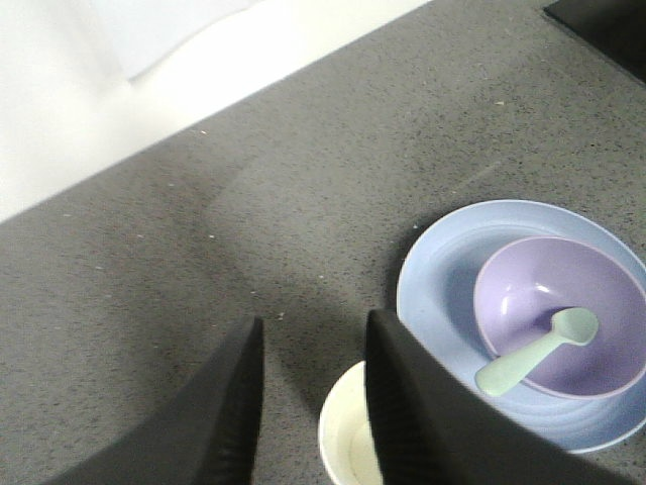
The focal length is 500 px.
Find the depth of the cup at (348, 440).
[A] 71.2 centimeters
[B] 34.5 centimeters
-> [B] 34.5 centimeters
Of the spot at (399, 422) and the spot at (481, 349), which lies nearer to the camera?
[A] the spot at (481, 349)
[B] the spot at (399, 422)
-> [B] the spot at (399, 422)
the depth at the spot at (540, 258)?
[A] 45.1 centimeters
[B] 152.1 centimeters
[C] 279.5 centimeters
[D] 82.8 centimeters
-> [A] 45.1 centimeters
